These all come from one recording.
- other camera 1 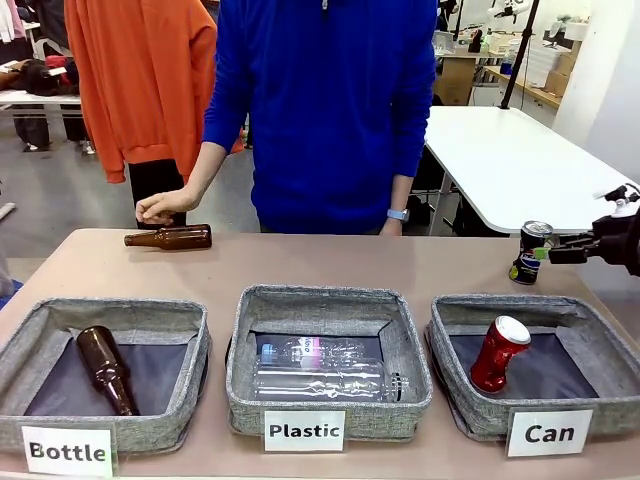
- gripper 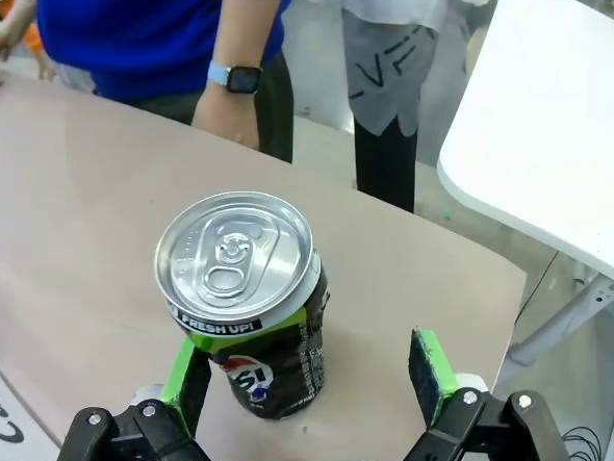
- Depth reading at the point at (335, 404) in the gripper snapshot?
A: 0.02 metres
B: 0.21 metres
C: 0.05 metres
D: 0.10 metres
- B
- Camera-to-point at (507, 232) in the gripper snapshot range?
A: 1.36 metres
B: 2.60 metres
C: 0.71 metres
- A
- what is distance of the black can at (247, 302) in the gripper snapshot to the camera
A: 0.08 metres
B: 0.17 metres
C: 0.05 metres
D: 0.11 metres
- D
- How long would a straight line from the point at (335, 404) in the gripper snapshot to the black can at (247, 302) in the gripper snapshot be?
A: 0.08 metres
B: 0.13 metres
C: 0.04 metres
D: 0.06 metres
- B
